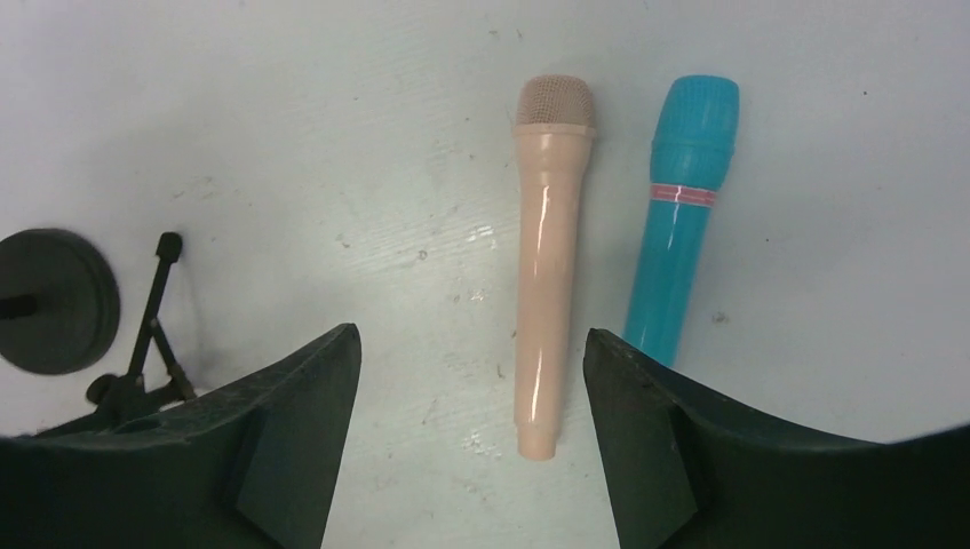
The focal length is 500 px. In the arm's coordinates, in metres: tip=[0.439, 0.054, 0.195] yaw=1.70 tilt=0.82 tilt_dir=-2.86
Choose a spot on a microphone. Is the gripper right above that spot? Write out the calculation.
Microphone: pixel (554, 132)
Where the gripper would land: (518, 286)
Gap right in the image ≈ 0.022 m
Gap up in the image ≈ 0.088 m
Image right, in the arm's axes = (cos(yaw), sin(yaw)) = (cos(1.70), sin(1.70)) = (-0.129, 0.992)
Image up, in the arm's axes = (-sin(yaw), cos(yaw)) = (-0.992, -0.129)
Move = gap right × image right + gap up × image up = 0.022 × (-0.129, 0.992) + 0.088 × (-0.992, -0.129) = (-0.090, 0.010) m
Target = tip + move = (0.439, 0.054) + (-0.090, 0.010) = (0.349, 0.064) m
Distance to move = √((-0.090)² + 0.010²) = 0.091 m
Lined up (within 0.02 m)? 0.091 ≥ 0.02, so no
